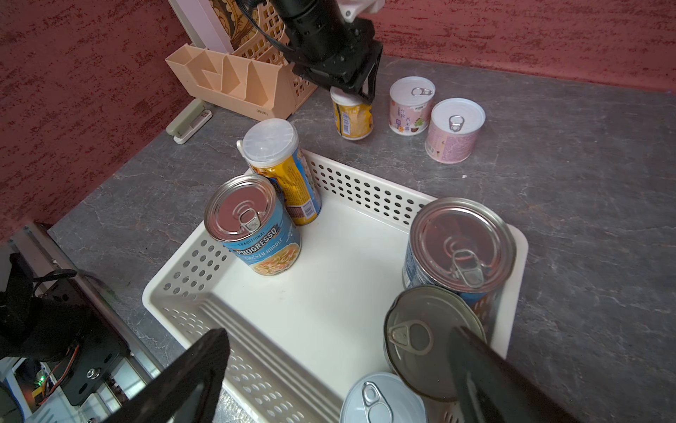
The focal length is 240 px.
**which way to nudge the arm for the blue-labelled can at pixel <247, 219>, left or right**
Pretty sure it's left.

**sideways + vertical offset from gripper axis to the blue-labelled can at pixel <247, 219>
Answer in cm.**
Go 9.8 cm left and 4.2 cm down.

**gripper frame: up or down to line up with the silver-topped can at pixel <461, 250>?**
Move the gripper down.

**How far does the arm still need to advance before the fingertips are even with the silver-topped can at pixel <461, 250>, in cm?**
Still 11.1 cm.

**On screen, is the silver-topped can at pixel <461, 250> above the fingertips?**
Yes.

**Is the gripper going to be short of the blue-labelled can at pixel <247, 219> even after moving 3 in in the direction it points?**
Yes

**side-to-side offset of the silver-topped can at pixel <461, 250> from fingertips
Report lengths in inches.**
Maybe 4.4 in right.

